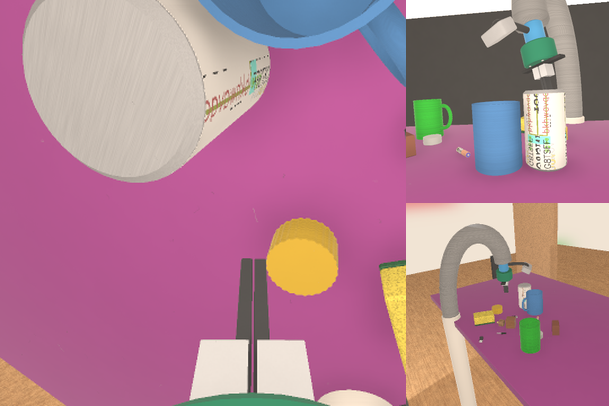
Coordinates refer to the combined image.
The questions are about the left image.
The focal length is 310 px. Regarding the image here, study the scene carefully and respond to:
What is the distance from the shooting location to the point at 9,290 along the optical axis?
1.419 ft

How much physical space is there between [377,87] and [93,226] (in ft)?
0.894

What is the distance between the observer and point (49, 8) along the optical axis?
10.2 centimetres

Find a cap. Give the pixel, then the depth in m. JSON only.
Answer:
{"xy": [304, 257], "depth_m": 0.219}

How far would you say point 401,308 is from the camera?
19.6cm

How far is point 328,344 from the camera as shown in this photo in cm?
29.0

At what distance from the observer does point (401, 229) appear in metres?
0.211

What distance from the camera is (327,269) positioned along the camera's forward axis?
0.216m

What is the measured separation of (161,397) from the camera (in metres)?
0.441

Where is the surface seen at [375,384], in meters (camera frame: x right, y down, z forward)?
(0.176, 0.186, 0.293)

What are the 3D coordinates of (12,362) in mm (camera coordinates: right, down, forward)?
(-278, 240, 531)

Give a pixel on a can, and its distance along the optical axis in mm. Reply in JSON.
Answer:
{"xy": [138, 80], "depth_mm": 102}

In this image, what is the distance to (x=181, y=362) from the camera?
0.386 metres
